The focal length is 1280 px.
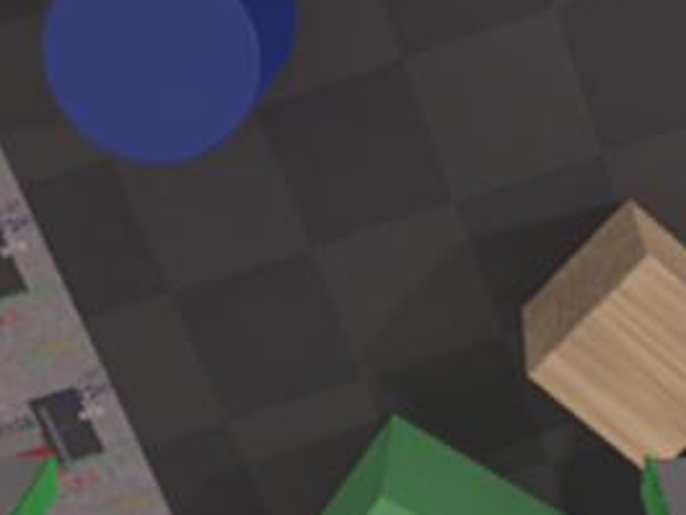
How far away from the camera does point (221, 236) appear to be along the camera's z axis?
38.3 centimetres

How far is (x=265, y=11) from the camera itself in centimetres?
31.4

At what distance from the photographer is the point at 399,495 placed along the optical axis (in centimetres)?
35.9

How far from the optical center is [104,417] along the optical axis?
4.878 ft

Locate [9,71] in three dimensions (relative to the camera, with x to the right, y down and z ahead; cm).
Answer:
(-9.4, -5.3, 37.2)

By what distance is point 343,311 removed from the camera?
387 millimetres

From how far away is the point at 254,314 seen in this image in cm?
39.1

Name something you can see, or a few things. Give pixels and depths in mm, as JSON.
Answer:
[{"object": "cylinder", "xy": [169, 40], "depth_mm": 299}, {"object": "cube", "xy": [640, 340], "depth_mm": 331}]

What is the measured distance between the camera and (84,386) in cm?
147.6

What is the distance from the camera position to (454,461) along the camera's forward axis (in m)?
0.393
